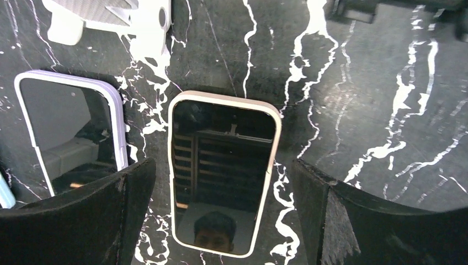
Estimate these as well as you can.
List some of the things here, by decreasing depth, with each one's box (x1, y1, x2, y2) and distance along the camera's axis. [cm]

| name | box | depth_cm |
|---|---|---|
| smartphone | [14, 70, 128, 196] | 18.0 |
| smartphone | [168, 91, 281, 258] | 17.1 |

